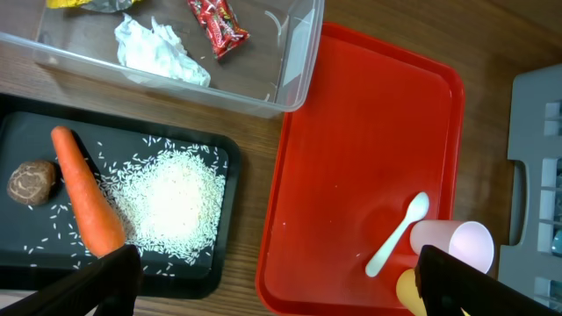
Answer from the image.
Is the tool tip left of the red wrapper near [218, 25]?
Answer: No
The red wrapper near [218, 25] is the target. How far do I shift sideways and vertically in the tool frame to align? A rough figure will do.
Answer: You'd move 8cm to the left and 7cm up.
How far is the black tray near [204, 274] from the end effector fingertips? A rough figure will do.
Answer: Distance is 29cm.
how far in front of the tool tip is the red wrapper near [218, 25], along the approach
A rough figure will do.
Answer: 32cm from the fingertips.
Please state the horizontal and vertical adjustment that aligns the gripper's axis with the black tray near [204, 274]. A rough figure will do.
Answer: Move 9cm to the left and 21cm down.
